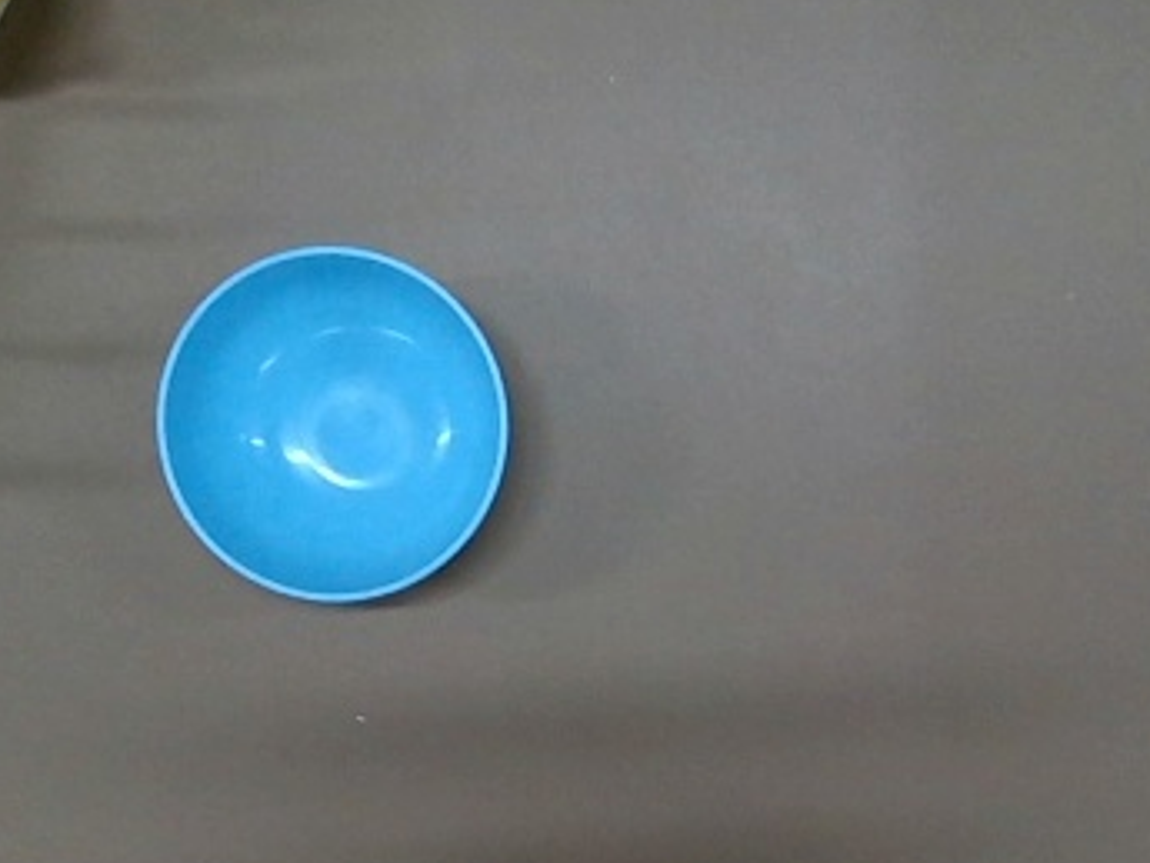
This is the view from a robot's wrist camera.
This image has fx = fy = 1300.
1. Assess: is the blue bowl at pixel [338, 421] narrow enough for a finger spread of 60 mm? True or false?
false
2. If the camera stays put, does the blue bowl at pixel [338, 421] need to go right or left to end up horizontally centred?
right
